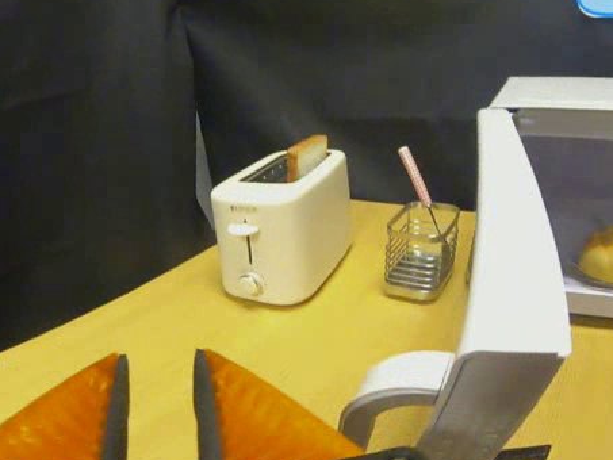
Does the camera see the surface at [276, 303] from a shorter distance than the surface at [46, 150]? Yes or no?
yes

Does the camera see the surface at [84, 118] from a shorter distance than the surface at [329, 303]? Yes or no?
no

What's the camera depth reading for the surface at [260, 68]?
33.8 inches or so.

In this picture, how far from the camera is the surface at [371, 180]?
It's roughly 33.5 inches from the lens.

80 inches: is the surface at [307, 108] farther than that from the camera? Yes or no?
no

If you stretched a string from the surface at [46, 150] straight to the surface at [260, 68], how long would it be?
The distance is about 18.6 inches.

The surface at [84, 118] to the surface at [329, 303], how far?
It's about 22.7 inches.

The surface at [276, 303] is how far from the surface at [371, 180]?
Straight line: 16.5 inches.

